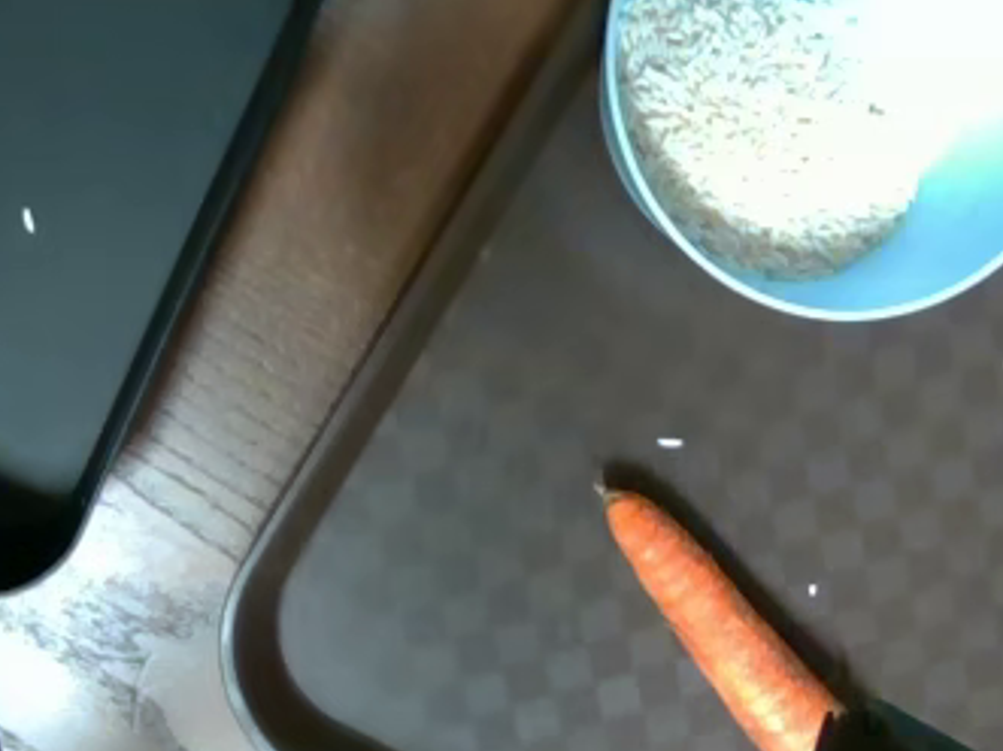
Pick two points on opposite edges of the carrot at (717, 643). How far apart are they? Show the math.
Physical span ~ 2.2 cm
Opposite edges: (694, 662), (756, 613)
Apparent span = sqrt((756 - 694)**2 + (662 - 613)**2) = 79 px
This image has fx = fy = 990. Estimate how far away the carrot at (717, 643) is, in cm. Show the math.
Depth = focal length * physical span / apparent span = 990 * 2.2 / 79 = 27.6 cm
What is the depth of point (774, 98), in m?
0.25
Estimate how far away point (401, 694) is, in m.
0.28
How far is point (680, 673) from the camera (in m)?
0.29
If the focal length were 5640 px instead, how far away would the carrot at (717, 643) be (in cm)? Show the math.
Depth = focal length * physical span / apparent span = 5640 * 2.2 / 79 = 157.1 cm
